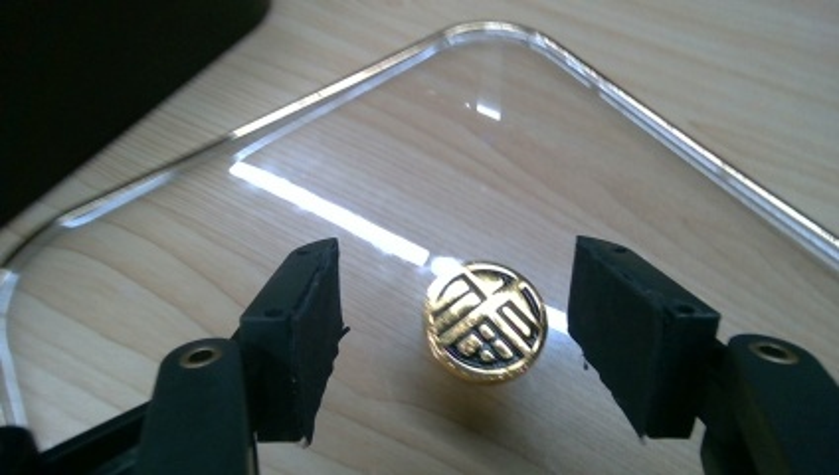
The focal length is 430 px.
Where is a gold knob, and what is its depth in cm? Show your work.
Pixel: (485, 321)
Edges: (426, 321), (547, 321)
Apparent size = 547 - 426 = 121 px
Physical size ≈ 3.8 cm
Distance = focal length × physical size / apparent size = 430 × 3.8 / 121 = 13.5 cm
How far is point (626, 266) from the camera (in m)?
0.08
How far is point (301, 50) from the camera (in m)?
0.21
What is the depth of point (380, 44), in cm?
21.1
